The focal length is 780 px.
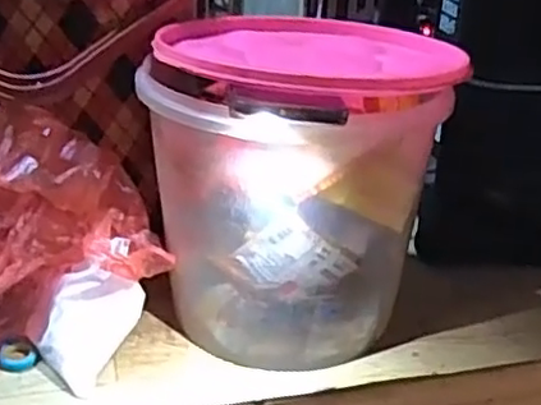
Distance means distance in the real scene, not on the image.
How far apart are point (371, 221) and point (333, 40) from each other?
0.639 feet

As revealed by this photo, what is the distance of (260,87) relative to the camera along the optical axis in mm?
543

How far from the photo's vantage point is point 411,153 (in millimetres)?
614

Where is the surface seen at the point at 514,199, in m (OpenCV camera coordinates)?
(0.251, -0.003, 0.792)

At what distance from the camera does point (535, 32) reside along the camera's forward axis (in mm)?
718

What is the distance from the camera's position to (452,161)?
791 millimetres

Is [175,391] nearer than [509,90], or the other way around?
[175,391]

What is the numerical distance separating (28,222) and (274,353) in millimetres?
246

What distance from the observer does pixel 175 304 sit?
70.7 cm

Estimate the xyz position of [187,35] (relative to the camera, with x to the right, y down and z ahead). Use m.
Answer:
(-0.070, -0.142, 0.679)

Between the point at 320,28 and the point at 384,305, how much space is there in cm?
27.2

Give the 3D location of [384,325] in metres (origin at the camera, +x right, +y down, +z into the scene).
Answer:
(0.104, 0.112, 0.705)

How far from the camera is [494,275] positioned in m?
0.821

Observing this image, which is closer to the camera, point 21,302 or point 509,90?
point 21,302

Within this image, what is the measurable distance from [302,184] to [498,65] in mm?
272

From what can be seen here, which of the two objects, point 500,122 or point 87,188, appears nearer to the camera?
point 87,188

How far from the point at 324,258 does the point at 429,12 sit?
363mm

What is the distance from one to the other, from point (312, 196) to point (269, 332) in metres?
0.139

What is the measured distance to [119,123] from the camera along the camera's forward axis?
0.721m

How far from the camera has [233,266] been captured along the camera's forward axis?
62.7 cm

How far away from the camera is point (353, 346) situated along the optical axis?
0.672m
